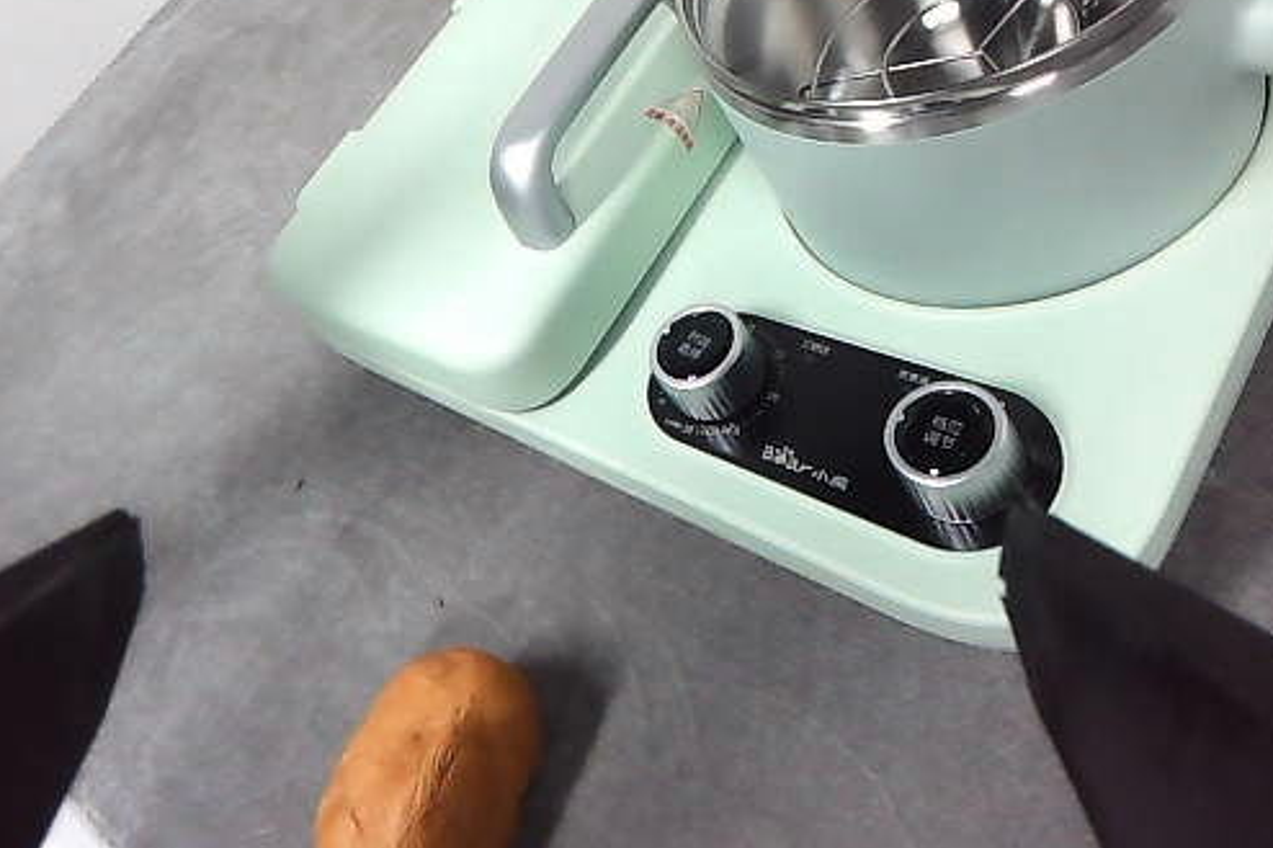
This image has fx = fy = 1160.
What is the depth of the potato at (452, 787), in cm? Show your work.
Physical size ~ 5.9 cm
Opposite edges: (346, 750), (521, 811)
Apparent size = sqrt((521 - 346)**2 + (811 - 750)**2) = 185 px
Distance from the camera = focal length * physical size / apparent size = 1160 * 5.9 / 185 = 37.0 cm
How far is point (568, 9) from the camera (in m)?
0.489
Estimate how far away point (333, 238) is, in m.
0.476
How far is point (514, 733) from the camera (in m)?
0.370
